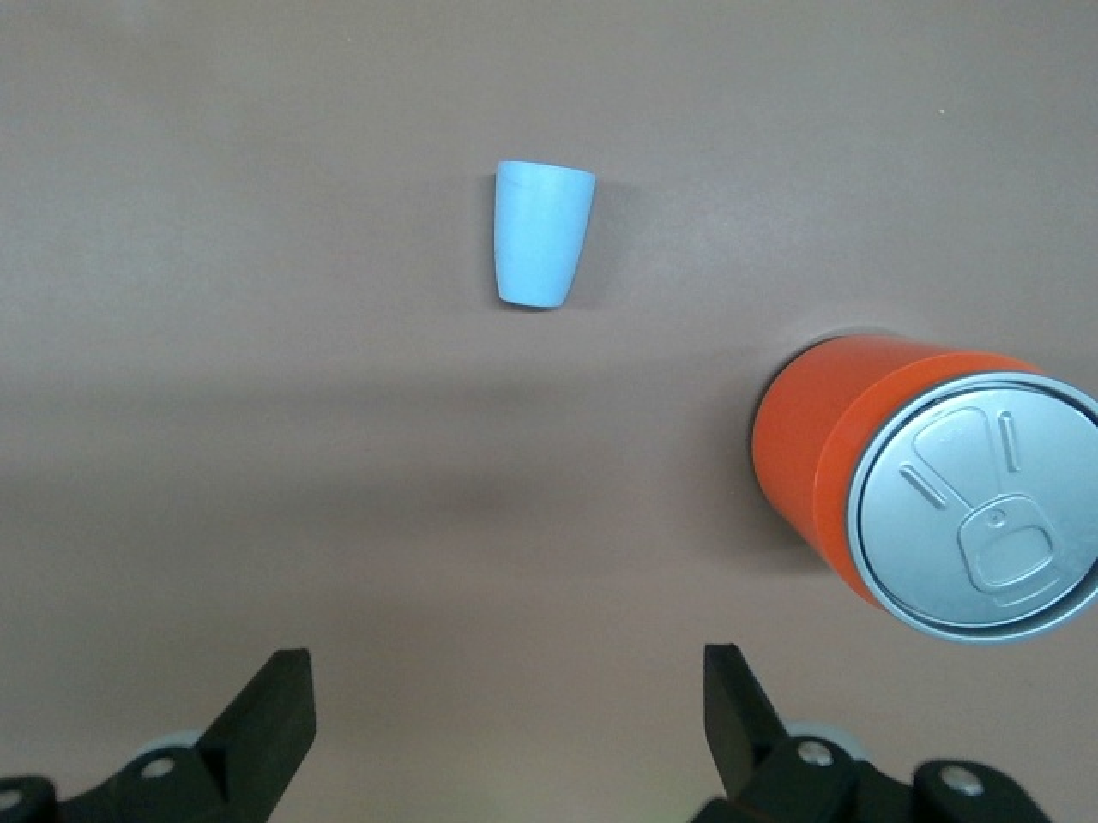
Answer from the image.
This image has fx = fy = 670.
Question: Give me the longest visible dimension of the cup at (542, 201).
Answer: about 10.7 centimeters

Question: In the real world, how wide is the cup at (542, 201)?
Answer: about 7.1 centimeters

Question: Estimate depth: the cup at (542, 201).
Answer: about 49.8 centimeters

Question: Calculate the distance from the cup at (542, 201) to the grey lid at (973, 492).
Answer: about 34.4 centimeters

